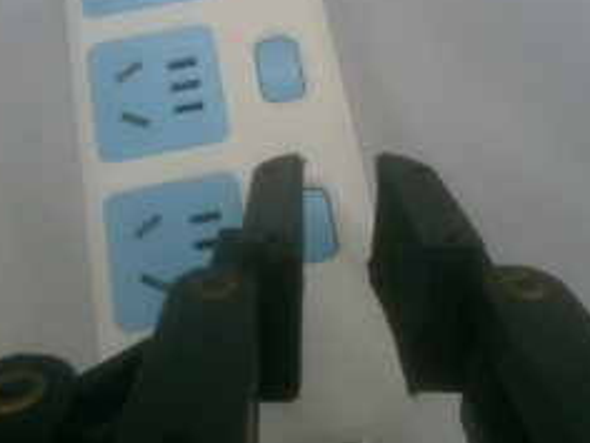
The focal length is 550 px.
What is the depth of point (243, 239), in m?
0.079
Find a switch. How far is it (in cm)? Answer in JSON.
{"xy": [281, 71], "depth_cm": 14.4}
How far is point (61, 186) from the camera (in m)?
0.168
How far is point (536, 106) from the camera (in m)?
0.170
